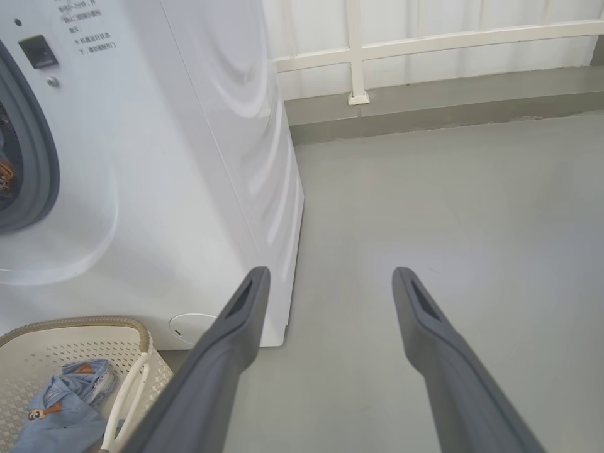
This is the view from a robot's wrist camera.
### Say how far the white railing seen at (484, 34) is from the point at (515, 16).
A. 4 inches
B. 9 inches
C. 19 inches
A

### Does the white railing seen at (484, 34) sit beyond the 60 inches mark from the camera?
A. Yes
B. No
B

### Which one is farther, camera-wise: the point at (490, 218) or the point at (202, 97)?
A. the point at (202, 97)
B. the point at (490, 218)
B

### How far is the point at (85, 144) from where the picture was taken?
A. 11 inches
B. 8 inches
A

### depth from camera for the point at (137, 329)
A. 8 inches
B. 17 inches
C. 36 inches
B

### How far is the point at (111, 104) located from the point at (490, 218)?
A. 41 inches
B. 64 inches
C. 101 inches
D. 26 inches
D

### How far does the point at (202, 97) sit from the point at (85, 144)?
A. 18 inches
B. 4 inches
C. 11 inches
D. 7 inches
B

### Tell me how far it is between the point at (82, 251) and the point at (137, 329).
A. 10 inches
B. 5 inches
B

